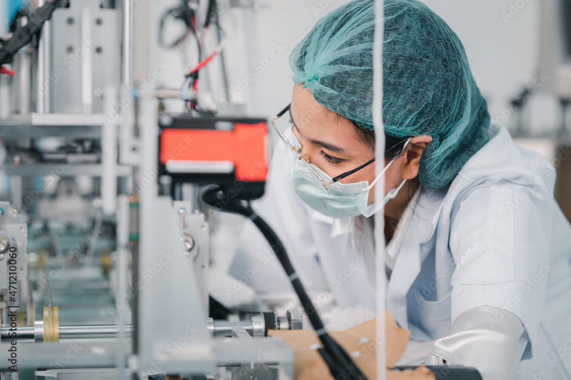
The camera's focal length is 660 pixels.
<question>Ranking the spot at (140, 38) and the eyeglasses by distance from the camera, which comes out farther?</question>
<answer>spot at (140, 38)</answer>
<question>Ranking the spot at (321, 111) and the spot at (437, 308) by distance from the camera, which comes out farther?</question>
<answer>spot at (437, 308)</answer>
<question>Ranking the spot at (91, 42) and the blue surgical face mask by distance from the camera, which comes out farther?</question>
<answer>spot at (91, 42)</answer>
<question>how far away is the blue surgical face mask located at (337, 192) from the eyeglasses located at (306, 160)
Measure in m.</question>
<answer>0.057</answer>
